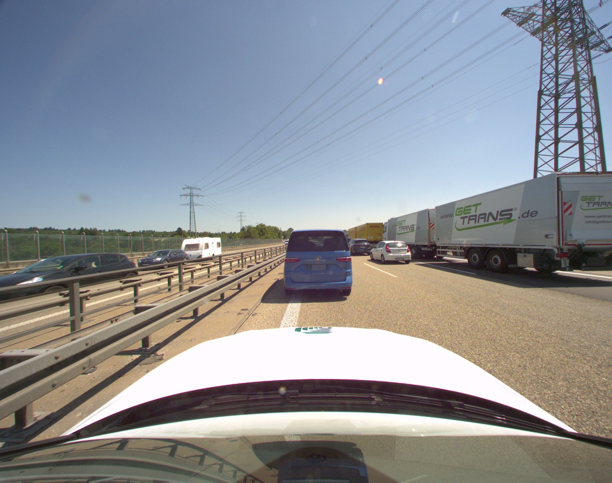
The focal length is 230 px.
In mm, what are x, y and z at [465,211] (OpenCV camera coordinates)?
(8135, -1502, 12049)

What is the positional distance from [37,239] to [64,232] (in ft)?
6.51

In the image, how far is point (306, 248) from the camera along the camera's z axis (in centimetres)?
599

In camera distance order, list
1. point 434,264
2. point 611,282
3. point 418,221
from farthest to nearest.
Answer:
point 418,221
point 434,264
point 611,282

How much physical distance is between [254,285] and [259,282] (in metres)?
0.45

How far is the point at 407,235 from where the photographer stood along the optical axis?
19389mm

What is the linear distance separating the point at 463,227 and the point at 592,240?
486 centimetres

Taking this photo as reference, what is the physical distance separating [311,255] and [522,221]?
8665 mm

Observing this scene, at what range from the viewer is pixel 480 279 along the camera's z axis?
8471 mm

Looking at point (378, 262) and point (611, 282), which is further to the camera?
point (378, 262)

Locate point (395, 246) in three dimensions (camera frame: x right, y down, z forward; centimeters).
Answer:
(543, 42, 1463)

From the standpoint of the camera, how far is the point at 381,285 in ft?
24.9

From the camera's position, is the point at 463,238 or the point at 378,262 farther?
the point at 378,262

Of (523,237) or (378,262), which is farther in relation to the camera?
(378,262)

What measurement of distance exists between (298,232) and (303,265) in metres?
0.86

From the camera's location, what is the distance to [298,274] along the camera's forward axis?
5.94 metres

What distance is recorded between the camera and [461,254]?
14341mm

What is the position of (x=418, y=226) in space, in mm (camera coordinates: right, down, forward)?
(8181, -997, 17290)

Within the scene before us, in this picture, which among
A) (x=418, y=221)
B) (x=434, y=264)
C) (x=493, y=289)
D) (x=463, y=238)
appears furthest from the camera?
(x=418, y=221)

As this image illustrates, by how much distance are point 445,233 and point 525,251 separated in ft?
16.2

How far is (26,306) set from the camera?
3.78 meters

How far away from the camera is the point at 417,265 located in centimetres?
1357

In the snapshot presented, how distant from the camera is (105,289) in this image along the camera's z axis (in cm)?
481
